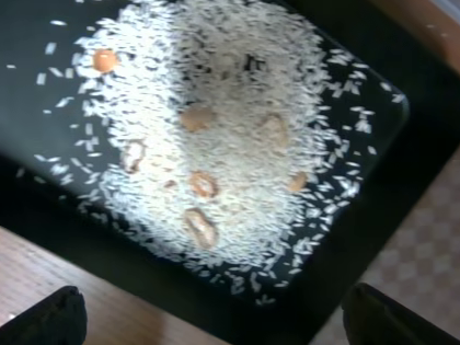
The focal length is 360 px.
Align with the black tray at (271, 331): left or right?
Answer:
right
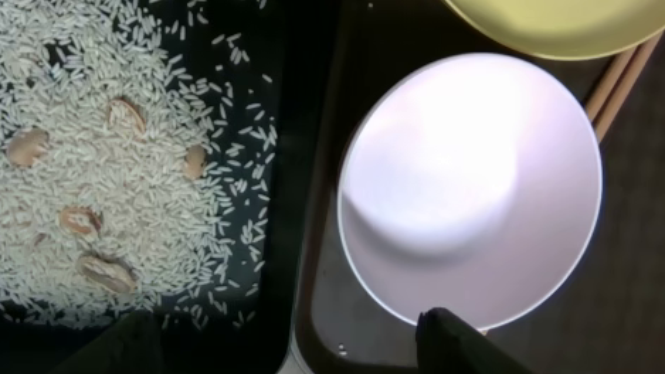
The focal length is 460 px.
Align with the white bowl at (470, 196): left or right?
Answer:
right
